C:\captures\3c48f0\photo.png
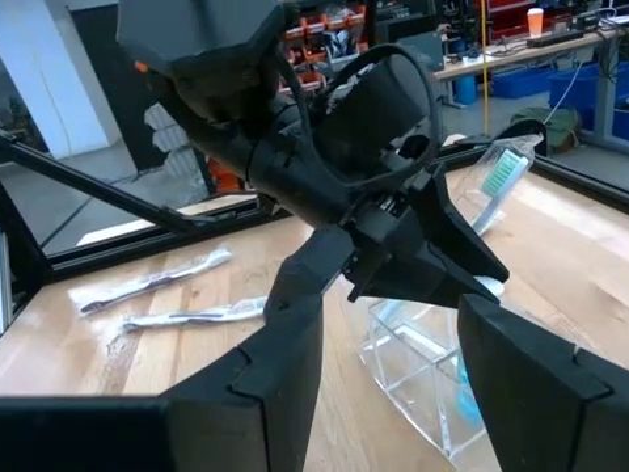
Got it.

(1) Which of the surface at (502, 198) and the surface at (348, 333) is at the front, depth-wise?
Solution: The surface at (502, 198) is nearer.
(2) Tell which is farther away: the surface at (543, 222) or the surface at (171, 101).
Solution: It would be the surface at (543, 222).
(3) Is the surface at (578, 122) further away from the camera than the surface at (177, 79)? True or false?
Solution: True.
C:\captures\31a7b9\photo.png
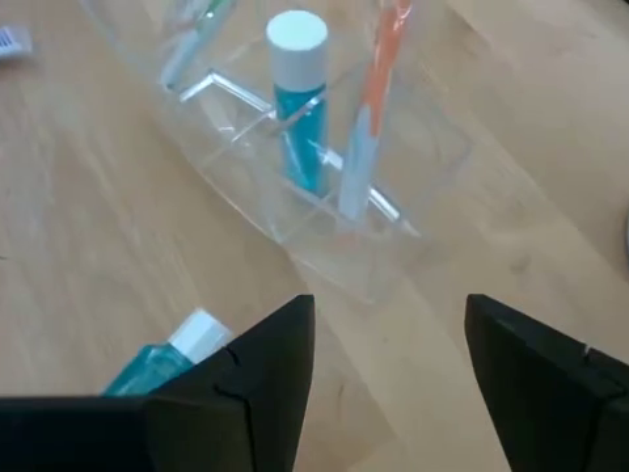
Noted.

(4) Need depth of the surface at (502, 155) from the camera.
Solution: Roughly 9.3 inches.
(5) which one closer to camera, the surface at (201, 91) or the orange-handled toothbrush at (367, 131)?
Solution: Looks like the orange-handled toothbrush at (367, 131).
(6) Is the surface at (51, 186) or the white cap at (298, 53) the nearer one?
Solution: The closer one is the white cap at (298, 53).
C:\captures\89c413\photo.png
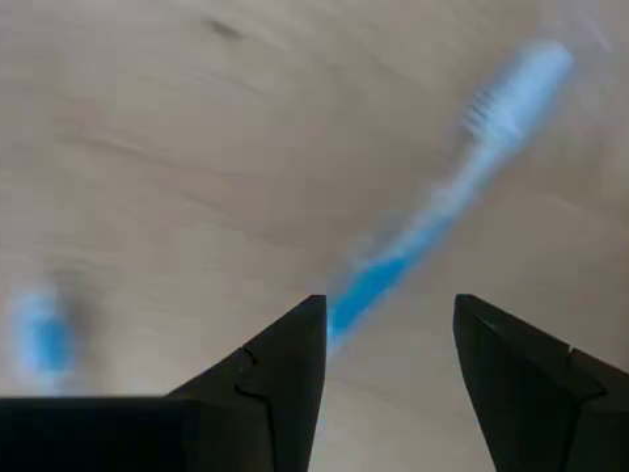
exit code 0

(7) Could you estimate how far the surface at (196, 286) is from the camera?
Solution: Roughly 6.2 inches.
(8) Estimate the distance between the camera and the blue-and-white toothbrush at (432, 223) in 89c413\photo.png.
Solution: The camera is 5.6 inches from the blue-and-white toothbrush at (432, 223) in 89c413\photo.png.
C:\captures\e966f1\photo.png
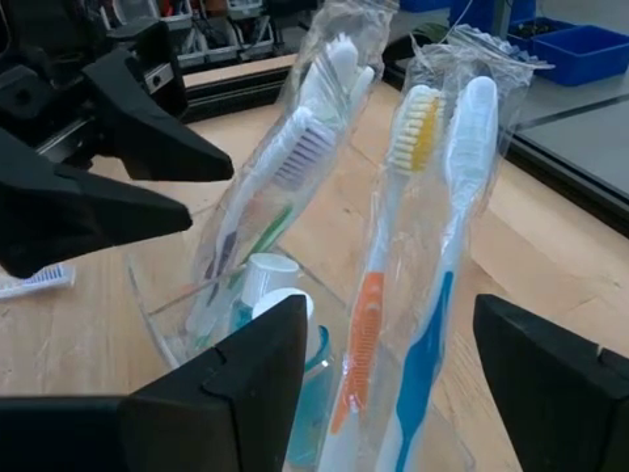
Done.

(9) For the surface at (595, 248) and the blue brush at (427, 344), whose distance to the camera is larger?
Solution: Farther: the surface at (595, 248)
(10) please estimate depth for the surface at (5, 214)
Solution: Roughly 6.4 inches from the viewpoint.
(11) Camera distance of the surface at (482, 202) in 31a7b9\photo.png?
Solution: Close to 8.9 inches.
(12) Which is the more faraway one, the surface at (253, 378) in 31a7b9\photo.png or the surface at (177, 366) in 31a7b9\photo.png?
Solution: Probably the surface at (177, 366) in 31a7b9\photo.png.
